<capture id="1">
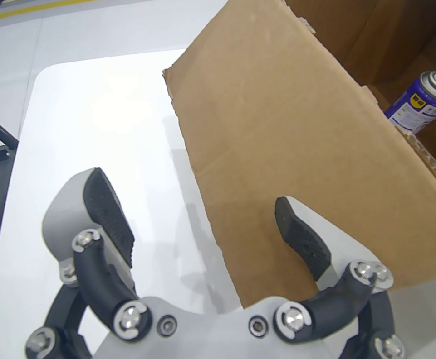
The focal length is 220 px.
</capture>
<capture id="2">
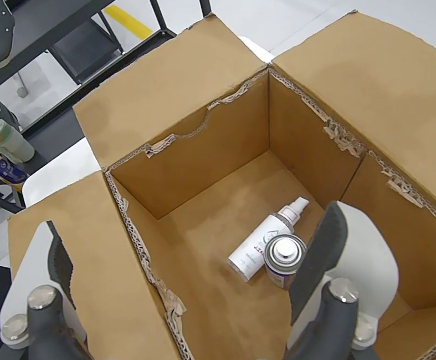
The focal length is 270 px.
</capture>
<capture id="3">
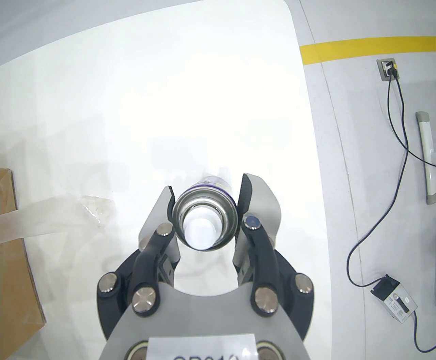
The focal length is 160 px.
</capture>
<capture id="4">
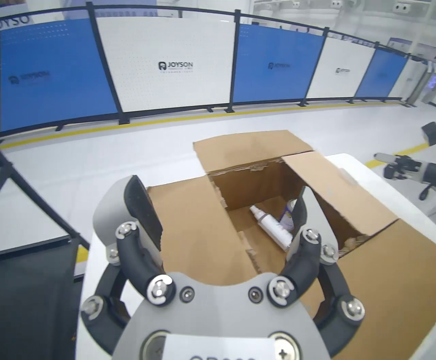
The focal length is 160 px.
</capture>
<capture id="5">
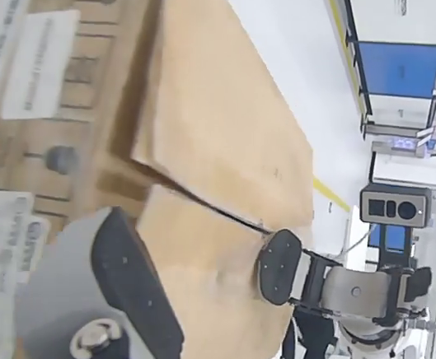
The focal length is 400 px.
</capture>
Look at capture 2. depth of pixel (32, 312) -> About 7.0 centimetres.
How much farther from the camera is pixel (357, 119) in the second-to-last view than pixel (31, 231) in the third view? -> 242.3 centimetres.
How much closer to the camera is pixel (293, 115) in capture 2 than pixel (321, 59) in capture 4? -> 201.3 centimetres.
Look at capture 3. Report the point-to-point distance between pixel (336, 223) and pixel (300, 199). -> About 85.0 centimetres.
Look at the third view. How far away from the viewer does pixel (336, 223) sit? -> About 82.8 centimetres.
